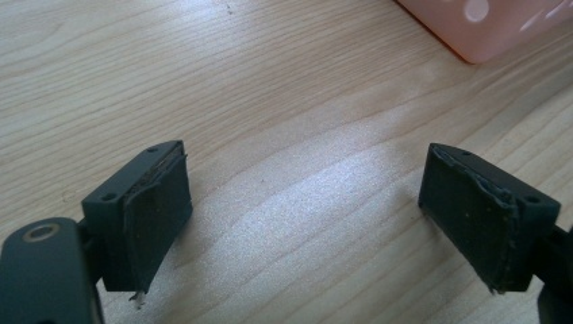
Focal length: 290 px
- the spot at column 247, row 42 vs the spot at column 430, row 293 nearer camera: the spot at column 430, row 293
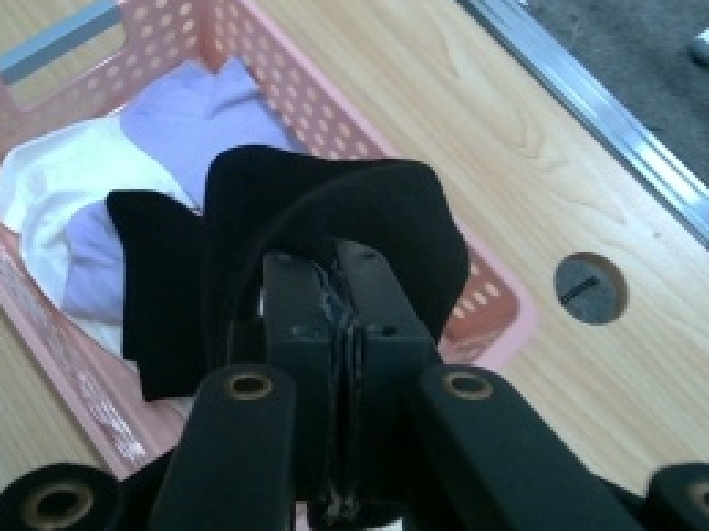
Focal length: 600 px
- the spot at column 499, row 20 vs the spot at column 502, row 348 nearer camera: the spot at column 502, row 348
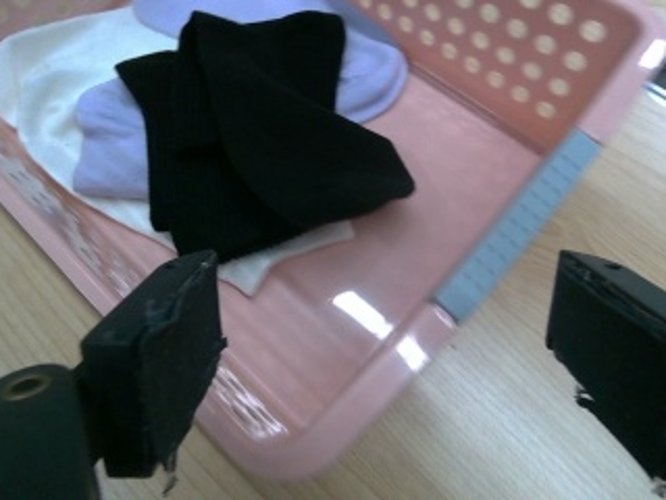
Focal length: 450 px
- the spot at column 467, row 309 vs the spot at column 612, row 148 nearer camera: the spot at column 467, row 309
